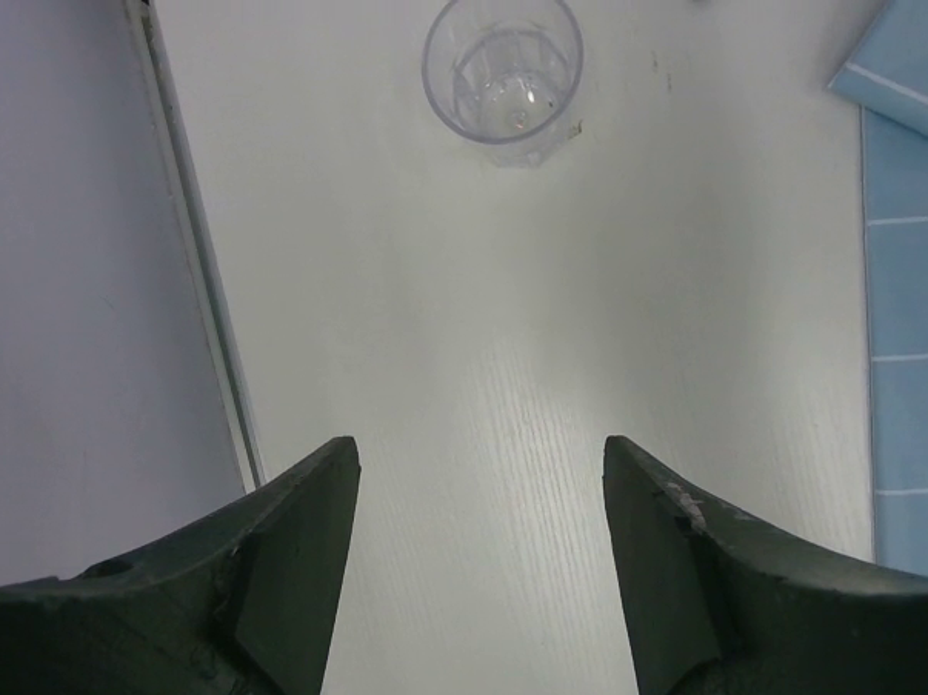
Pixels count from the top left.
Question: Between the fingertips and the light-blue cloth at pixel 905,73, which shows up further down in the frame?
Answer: the fingertips

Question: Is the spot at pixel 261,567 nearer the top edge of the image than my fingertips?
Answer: no

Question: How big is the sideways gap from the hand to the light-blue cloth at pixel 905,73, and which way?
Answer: right: 0.251 meters

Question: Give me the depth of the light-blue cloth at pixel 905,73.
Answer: approx. 0.348 meters

